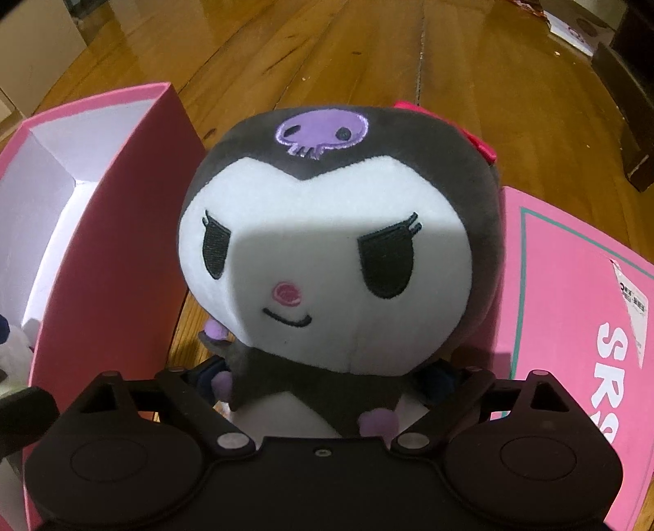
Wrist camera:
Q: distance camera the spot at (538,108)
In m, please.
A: 0.274 m
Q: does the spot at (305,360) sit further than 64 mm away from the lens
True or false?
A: true
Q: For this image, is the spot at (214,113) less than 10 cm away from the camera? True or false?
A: false
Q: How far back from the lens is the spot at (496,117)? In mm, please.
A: 263 mm
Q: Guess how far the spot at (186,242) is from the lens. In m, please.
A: 0.098 m
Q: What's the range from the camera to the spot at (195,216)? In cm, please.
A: 9.6 cm
